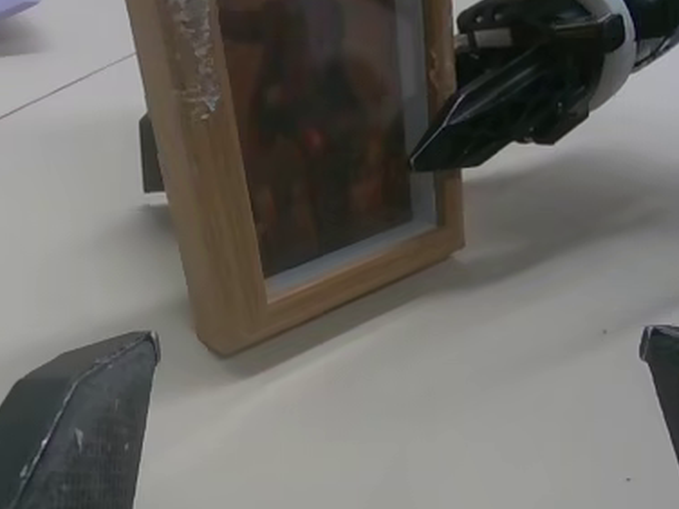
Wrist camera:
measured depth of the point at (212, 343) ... 23cm
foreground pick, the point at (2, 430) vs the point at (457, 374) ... the point at (2, 430)
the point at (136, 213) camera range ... 30cm
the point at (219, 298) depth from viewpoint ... 22cm
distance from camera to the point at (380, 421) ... 23cm
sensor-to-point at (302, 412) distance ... 22cm
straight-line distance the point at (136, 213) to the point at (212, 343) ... 9cm
